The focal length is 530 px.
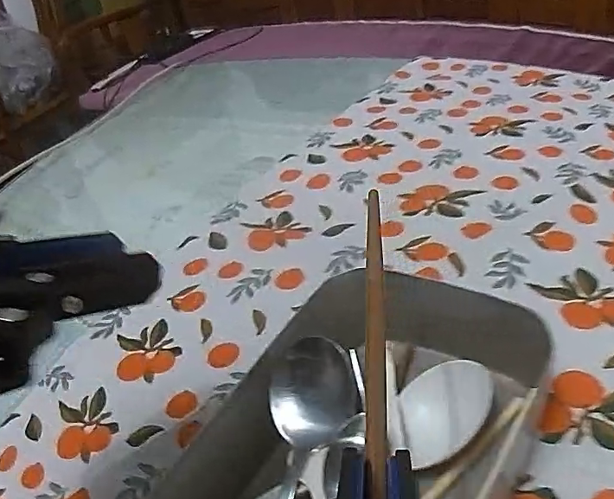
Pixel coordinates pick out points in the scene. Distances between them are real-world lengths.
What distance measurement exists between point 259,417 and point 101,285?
120 millimetres

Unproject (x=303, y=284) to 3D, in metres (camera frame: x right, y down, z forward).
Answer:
(-0.002, 0.024, 0.364)

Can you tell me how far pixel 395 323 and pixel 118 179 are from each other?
0.463m

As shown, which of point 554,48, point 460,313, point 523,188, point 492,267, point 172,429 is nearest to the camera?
point 460,313

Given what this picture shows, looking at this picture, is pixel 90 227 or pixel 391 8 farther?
pixel 391 8

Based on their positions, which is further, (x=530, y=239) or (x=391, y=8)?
(x=391, y=8)

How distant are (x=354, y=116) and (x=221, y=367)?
348 mm

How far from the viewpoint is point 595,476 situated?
20.2cm

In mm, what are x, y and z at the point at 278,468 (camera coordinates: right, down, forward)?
(-16, 109, 253)

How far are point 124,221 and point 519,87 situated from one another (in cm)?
45.0

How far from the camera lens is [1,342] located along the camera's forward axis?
0.109 m

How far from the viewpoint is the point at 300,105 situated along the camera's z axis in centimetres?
64.6

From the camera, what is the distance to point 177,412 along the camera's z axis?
303 mm

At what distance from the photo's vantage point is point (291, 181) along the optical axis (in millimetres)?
489

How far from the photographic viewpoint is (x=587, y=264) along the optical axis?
310mm

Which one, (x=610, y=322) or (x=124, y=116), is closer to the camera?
(x=610, y=322)

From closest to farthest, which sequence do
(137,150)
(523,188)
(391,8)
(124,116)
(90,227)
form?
1. (523,188)
2. (90,227)
3. (137,150)
4. (124,116)
5. (391,8)

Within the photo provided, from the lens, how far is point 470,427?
0.699 ft

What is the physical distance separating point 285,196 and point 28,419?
0.279 meters

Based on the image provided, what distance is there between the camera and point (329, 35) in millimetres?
1321

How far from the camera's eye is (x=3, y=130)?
1377mm

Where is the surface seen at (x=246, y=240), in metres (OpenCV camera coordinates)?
(-0.048, -0.007, 0.421)

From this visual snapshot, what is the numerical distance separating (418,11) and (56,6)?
1304 millimetres
